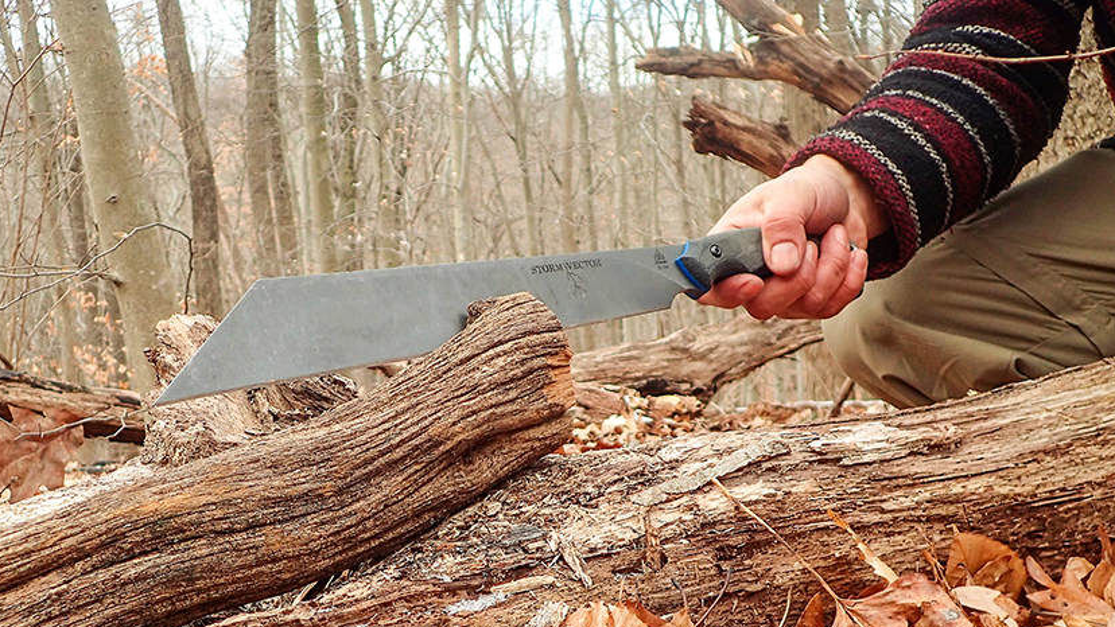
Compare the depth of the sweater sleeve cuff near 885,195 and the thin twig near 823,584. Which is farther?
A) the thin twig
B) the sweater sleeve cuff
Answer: B
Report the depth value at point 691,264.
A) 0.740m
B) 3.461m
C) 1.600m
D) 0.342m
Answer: A
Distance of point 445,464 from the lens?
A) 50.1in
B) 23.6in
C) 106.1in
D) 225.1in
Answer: B
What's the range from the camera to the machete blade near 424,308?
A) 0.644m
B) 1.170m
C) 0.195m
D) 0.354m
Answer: A
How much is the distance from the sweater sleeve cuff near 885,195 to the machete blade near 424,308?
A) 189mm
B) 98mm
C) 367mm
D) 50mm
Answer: C
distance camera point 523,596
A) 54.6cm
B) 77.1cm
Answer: A
